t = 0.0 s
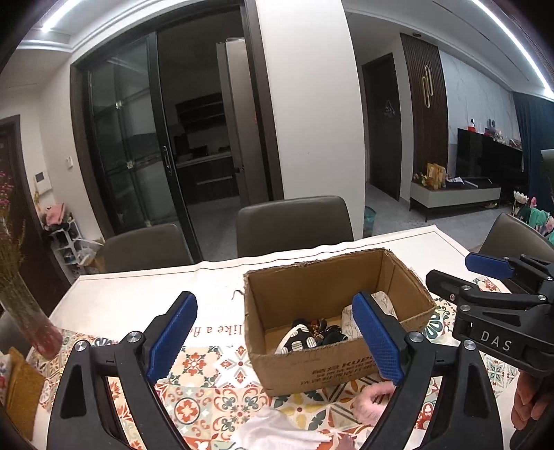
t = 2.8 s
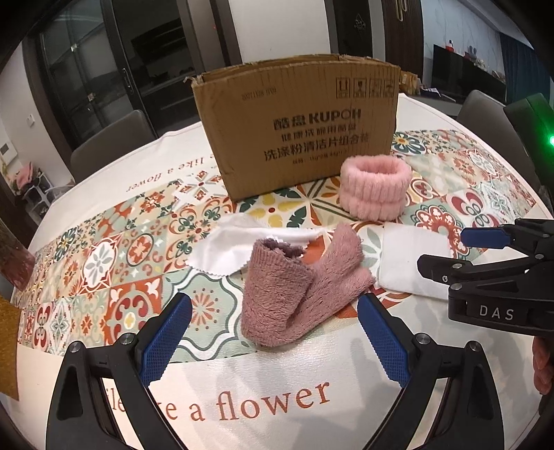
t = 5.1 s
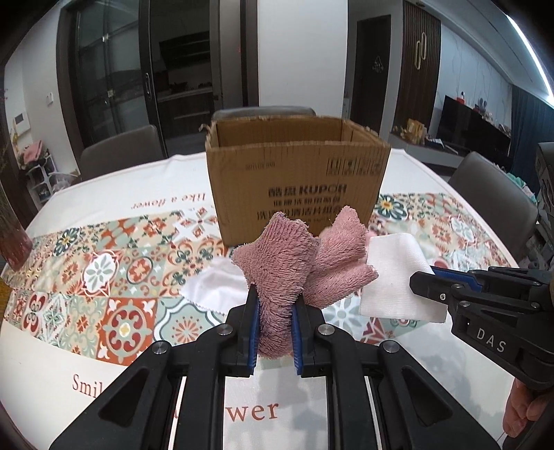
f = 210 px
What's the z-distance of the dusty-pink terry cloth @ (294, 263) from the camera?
About 96 millimetres.

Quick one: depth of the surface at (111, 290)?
About 244 millimetres.

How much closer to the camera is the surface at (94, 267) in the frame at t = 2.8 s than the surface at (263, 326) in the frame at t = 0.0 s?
135 millimetres.

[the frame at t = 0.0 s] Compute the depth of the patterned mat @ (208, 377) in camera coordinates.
About 299 millimetres.

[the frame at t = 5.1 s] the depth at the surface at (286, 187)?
About 250 millimetres.

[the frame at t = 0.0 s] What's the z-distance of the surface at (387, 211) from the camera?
About 2379 millimetres.

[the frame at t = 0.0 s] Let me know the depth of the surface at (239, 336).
About 380 millimetres.

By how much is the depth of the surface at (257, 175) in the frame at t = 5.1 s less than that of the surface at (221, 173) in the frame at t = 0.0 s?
2929 millimetres.

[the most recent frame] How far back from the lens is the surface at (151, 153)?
About 592 millimetres.

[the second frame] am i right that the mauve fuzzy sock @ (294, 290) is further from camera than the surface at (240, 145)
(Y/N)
N.

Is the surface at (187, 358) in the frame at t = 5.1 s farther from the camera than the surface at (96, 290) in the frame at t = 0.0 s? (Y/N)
N.

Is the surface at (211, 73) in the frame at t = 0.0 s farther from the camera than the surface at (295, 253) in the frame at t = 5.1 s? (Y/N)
Y.

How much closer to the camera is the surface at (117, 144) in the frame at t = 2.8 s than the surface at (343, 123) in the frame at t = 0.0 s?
665 millimetres.

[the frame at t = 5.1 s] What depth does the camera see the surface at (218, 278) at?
About 254 millimetres.

